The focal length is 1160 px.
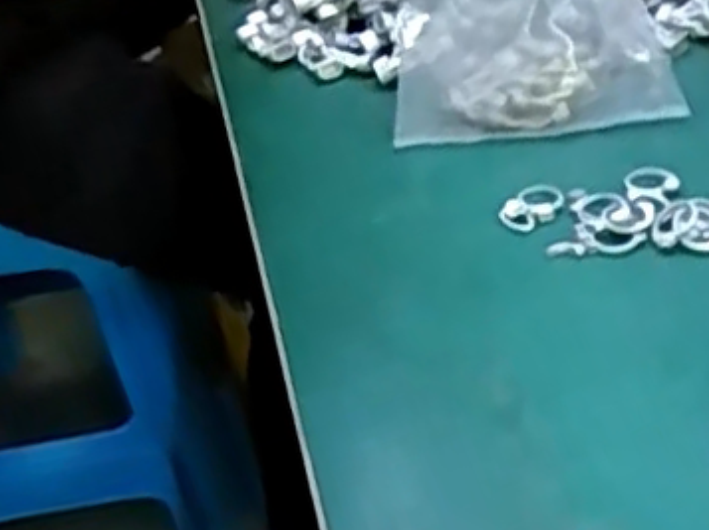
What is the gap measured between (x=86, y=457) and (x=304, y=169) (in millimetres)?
725

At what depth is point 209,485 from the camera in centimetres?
123.4

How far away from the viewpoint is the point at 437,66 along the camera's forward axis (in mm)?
638

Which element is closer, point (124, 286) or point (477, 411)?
point (477, 411)

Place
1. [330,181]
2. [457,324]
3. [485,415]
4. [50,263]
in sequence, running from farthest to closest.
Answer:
[50,263], [330,181], [457,324], [485,415]

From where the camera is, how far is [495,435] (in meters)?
0.425

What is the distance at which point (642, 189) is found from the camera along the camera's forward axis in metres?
0.539

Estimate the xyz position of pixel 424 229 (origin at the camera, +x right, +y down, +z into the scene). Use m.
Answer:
(0.033, -0.017, 0.545)

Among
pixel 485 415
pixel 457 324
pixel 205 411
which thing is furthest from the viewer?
pixel 205 411

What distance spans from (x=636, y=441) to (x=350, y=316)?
0.135 m

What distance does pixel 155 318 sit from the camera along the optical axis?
1.108 meters

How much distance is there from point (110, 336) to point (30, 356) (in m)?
0.529

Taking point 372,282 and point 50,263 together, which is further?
point 50,263

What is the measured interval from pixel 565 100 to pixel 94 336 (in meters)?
1.132

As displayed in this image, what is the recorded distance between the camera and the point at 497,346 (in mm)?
471

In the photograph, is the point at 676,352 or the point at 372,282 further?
the point at 372,282

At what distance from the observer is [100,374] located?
5.377ft

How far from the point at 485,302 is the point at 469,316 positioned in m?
0.010

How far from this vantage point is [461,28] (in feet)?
2.077

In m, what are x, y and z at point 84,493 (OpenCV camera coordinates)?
(-0.290, 0.245, 1.247)

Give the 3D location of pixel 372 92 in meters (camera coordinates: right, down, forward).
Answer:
(0.010, -0.095, 0.642)

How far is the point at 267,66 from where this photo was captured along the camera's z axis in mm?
683

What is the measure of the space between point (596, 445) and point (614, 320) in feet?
0.233
